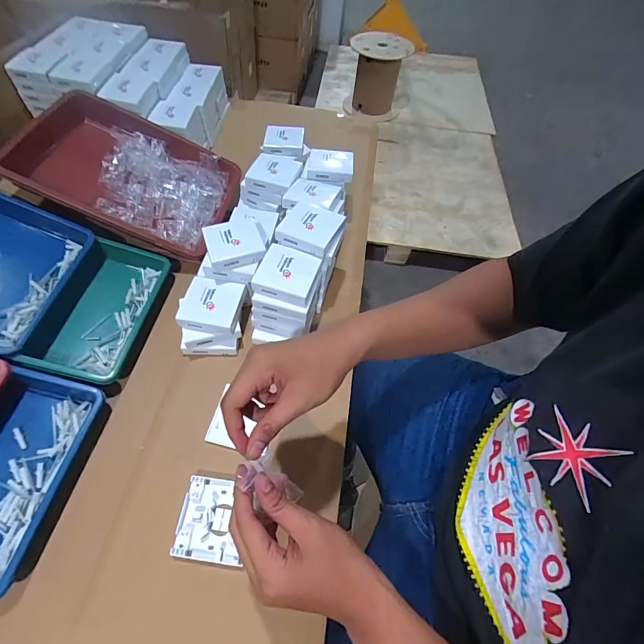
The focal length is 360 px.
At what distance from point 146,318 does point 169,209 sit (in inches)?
8.63

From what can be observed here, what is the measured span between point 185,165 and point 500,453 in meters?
0.72

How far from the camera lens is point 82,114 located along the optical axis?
0.64 m

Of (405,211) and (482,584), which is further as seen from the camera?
(405,211)

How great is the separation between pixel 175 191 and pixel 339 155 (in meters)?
0.33

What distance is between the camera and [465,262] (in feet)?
5.41

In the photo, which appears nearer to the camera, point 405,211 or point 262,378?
point 262,378

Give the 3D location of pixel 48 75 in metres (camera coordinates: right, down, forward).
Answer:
(-0.507, -0.455, 0.622)

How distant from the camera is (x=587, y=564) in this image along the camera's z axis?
22.9cm

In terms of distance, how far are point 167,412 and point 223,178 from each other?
473 mm

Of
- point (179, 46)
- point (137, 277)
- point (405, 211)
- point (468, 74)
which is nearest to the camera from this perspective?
point (137, 277)

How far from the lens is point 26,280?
0.51 metres

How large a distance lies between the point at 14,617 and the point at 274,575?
1.096 ft

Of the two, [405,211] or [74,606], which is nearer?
[74,606]

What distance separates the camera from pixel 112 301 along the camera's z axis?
1.877 feet

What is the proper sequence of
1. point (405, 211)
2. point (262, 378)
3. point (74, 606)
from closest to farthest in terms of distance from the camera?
point (262, 378), point (74, 606), point (405, 211)

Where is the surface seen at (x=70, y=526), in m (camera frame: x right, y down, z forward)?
(-0.304, 0.246, 0.422)

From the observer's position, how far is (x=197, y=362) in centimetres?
55.3

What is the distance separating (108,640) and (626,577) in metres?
0.48

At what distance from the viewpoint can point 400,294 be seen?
1.57 m

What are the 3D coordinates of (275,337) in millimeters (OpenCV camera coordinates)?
(-76, 24, 565)

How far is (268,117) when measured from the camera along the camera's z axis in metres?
0.94

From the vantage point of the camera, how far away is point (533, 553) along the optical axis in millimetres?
275
